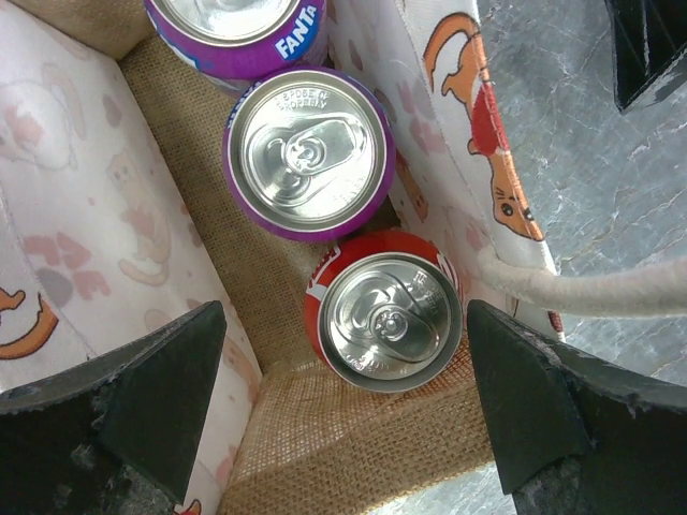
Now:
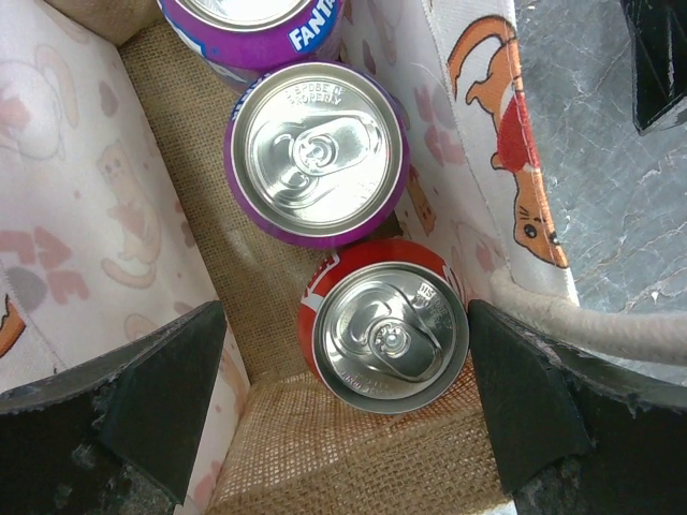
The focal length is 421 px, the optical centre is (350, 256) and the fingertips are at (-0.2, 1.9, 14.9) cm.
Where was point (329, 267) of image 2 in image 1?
[331, 259]
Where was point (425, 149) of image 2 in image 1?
[411, 140]
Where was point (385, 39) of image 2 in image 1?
[368, 37]
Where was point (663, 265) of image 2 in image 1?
[657, 238]
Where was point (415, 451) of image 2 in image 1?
[413, 423]
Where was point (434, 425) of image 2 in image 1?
[431, 400]
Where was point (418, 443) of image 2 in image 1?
[415, 416]
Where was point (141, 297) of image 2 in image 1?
[156, 294]
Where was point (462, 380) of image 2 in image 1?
[458, 356]
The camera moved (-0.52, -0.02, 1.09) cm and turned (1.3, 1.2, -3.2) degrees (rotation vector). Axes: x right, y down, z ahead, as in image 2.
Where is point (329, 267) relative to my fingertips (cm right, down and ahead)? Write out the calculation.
Match in image 1: (331, 259)
Lens distortion: small
Corrected for the turn = (331, 259) rotated by (-1.3, -1.2, 3.2) degrees = (322, 267)
Shift in x = 322 - 329 = -7 px, too small to triangulate
Estimated depth ≈ 14.8 cm
Right of the camera = (x - centre x) * depth / focal length = (329 - 350) * 14.8 / 421 = -0.7 cm
Down from the camera = (y - centre y) * depth / focal length = (267 - 256) * 14.8 / 421 = 0.4 cm
Offset = (right, down, depth) - fingertips = (-0.7, 0.4, 14.8) - (-0.2, 1.9, 14.9) = (-0.5, -1.5, -0.1) cm
Is that point where the fingertips would close? maybe
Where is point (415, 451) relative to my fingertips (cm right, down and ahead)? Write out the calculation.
Match in image 1: (413, 423)
Lens distortion: small
Corrected for the turn = (413, 423) rotated by (-1.3, -1.2, 3.2) degrees = (395, 437)
Shift in x = 395 - 415 = -20 px
Pixels from centre = 395 - 350 = 45 px
Depth = (focal length * move right - pixels from centre * move ahead) / shift = (421 * (-0.52) - 45 * 1.09) / (-20) = (-218.92 - 49.05) / (-20) = -267.97 / (-20) = 13.4 cm
Right of the camera = (x - centre x) * depth / focal length = (415 - 350) * 13.4 / 421 = 2.1 cm
Down from the camera = (y - centre y) * depth / focal length = (451 - 256) * 13.4 / 421 = 6.2 cm
Offset = (right, down, depth) - fingertips = (2.1, 6.2, 13.4) - (-0.2, 1.9, 14.9) = (2.3, 4.3, -1.5) cm
Is that point where the fingertips would close? maybe
